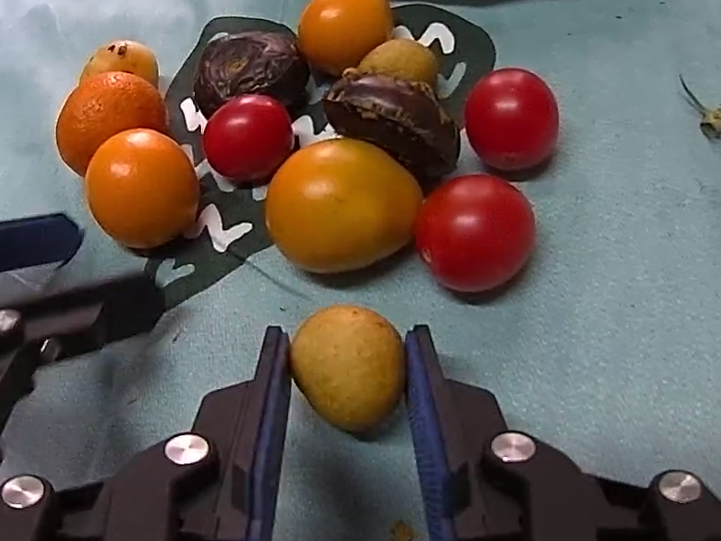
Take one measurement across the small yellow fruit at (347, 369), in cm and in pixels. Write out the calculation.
Real size ≈ 2.8 cm
Opposite edges: (347, 304), (347, 433)
Apparent size = 433 - 304 = 129 px
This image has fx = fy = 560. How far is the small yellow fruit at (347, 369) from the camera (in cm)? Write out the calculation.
Distance from the camera = focal length * real size / apparent size = 560 * 2.8 / 129 = 12.2 cm
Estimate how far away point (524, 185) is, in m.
0.16
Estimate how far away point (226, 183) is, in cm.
19.1
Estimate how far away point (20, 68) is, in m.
0.29
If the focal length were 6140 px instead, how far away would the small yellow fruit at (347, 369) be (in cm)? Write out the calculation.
Distance from the camera = focal length * real size / apparent size = 6140 * 2.8 / 129 = 133.3 cm
